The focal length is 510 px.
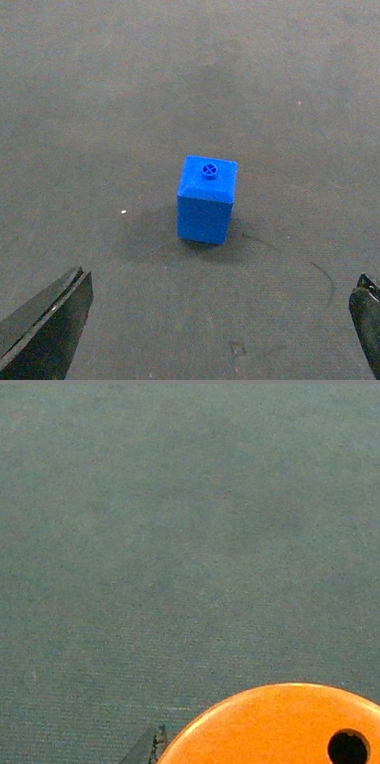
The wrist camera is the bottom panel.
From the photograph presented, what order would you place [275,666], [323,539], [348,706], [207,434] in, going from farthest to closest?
[207,434] → [323,539] → [275,666] → [348,706]

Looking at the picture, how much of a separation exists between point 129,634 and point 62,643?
0.132 feet

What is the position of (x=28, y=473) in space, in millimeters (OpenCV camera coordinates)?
(-134, -83, 439)

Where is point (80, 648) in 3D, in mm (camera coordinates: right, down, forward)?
(-65, 45, 305)

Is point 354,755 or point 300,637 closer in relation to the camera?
point 354,755

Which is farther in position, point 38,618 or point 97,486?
point 97,486

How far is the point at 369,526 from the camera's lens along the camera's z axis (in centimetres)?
40.9

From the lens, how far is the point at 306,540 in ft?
1.28

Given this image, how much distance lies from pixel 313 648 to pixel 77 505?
216 millimetres

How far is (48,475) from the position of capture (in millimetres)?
439

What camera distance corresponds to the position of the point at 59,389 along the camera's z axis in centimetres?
55.5

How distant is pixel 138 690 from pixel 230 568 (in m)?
0.12

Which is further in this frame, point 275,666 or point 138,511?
point 138,511

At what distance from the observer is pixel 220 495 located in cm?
42.9

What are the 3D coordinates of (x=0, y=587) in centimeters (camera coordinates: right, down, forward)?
(-12.3, 0.9, 34.0)

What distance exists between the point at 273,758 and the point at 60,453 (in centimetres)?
43.7

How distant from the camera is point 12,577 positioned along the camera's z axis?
0.35 meters

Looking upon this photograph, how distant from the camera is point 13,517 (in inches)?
15.56

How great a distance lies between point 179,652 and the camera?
0.31 m

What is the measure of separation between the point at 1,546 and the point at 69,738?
16.4 centimetres

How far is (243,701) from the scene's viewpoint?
0.07 meters

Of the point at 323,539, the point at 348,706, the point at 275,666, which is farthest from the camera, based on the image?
the point at 323,539

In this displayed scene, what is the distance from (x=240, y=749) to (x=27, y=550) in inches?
12.82
